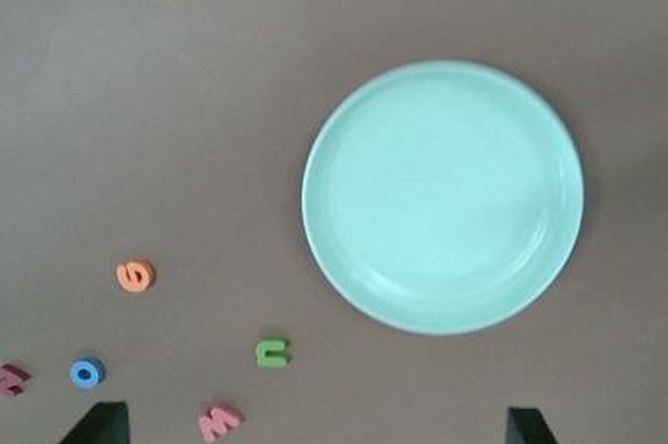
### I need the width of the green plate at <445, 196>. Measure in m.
0.199 metres.

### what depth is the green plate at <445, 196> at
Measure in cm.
47.4 centimetres.

